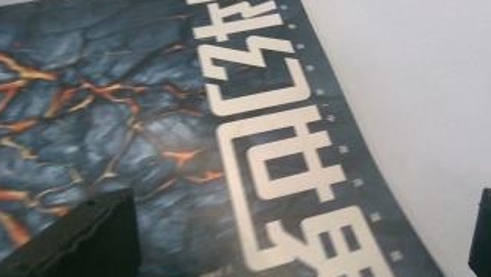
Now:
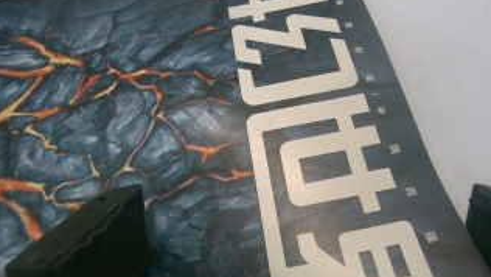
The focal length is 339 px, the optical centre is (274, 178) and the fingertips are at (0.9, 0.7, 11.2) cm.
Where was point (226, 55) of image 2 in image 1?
[194, 71]
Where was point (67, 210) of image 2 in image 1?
[53, 215]
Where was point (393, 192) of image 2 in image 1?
[344, 183]
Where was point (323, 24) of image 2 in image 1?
[279, 45]
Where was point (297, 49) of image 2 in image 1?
[257, 66]
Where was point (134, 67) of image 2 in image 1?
[108, 82]
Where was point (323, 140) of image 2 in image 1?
[284, 144]
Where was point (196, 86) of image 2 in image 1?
[169, 99]
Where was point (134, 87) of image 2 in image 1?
[109, 100]
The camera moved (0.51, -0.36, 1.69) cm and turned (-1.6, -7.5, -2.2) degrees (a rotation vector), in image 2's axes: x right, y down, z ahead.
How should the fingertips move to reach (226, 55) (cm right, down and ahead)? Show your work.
In image 1: (194, 71)
Lens distortion: small
Corrected for the turn = (194, 71) rotated by (1.6, 7.5, 2.2) degrees = (243, 61)
Parallax in x = 243 - 226 = 17 px
Pixels from centre = 243 - 274 = -31 px
Depth = (focal length * move right - pixels from centre * move ahead) / parallax = (339 * 0.51 - (-31) * 1.69) / 17 = (172.89 - (-52.39)) / 17 = 225.28 / 17 = 13.3 cm
Right of the camera = (x - centre x) * depth / focal length = (226 - 274) * 13.3 / 339 = -1.9 cm
Down from the camera = (y - centre y) * depth / focal length = (55 - 178) * 13.3 / 339 = -4.8 cm
Offset = (right, down, depth) - fingertips = (-1.9, -4.8, 13.3) - (0.9, 0.7, 11.2) = (-2.8, -5.5, 2.1) cm
Between the fingers? no
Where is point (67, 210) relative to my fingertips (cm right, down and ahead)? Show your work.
In image 1: (53, 215)
Lens distortion: small
Corrected for the turn = (53, 215) rotated by (1.6, 7.5, 2.2) degrees = (111, 196)
Parallax in x = 111 - 67 = 44 px
Pixels from centre = 111 - 274 = -163 px
Depth = (focal length * move right - pixels from centre * move ahead) / parallax = (339 * 0.51 - (-163) * 1.69) / 44 = (172.89 - (-275.47)) / 44 = 448.36 / 44 = 10.2 cm
Right of the camera = (x - centre x) * depth / focal length = (67 - 274) * 10.2 / 339 = -6.2 cm
Down from the camera = (y - centre y) * depth / focal length = (210 - 178) * 10.2 / 339 = 1.0 cm
Offset = (right, down, depth) - fingertips = (-6.2, 1.0, 10.2) - (0.9, 0.7, 11.2) = (-7.1, 0.3, -1.0) cm
Between the fingers? no
